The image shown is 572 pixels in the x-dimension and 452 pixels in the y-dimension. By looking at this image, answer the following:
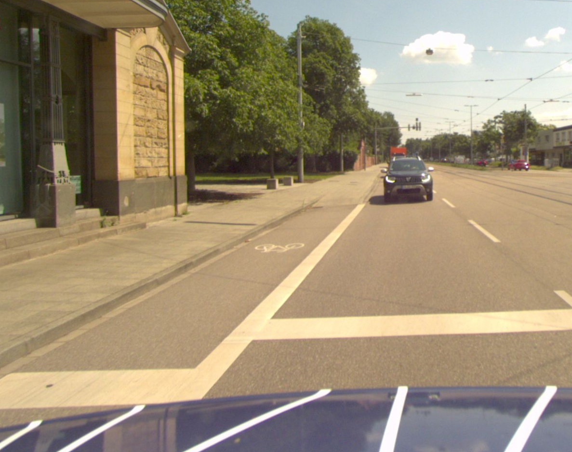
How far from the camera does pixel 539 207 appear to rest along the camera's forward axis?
12.7m

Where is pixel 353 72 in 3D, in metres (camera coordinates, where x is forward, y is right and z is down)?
(37.90, 6.13, -13.65)

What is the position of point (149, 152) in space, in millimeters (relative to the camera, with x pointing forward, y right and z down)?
(11436, -3015, -1799)

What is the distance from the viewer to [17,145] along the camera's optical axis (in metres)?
8.87

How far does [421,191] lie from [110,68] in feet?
34.4

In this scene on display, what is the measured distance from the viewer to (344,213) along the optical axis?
1417 cm

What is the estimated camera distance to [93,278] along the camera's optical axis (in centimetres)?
720

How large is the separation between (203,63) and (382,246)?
1028 cm

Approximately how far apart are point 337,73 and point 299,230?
1204 inches

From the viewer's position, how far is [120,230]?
10.4 m

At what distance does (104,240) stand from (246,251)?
2532 mm

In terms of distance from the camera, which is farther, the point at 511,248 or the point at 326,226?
the point at 326,226

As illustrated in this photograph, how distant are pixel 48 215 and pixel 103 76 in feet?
10.0

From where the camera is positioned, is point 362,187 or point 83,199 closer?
point 83,199

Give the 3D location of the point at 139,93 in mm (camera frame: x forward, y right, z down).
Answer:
(10883, -3148, -3045)

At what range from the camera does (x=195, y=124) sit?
51.4ft

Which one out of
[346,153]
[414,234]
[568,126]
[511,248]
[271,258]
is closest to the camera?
[511,248]

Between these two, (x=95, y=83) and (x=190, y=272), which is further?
(x=95, y=83)

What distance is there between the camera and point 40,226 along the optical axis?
871cm

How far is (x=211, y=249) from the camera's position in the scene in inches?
355

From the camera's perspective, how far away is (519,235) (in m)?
8.30

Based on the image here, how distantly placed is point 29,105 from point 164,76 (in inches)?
147

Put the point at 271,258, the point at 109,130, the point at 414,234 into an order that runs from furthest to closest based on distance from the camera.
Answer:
the point at 109,130, the point at 414,234, the point at 271,258
